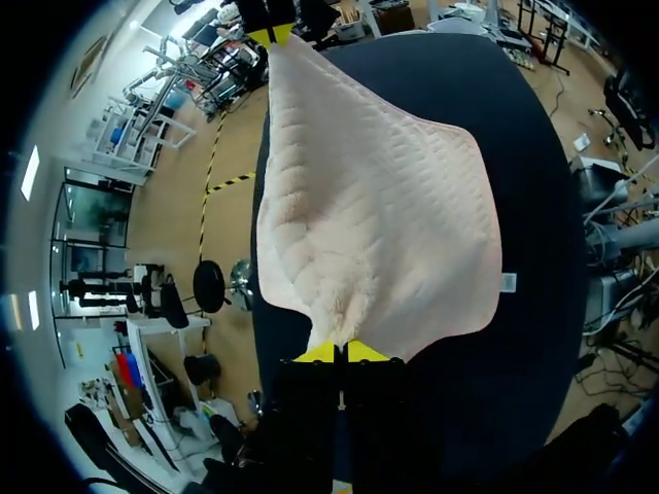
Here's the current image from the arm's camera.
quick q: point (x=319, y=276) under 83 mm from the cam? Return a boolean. false
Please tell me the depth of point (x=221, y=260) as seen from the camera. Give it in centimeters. 158.5 cm
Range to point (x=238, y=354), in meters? 1.487 m
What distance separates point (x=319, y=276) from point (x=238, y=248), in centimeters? 155.9 cm
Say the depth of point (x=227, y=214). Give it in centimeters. 159.0 cm
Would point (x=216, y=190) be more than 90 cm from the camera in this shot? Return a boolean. true
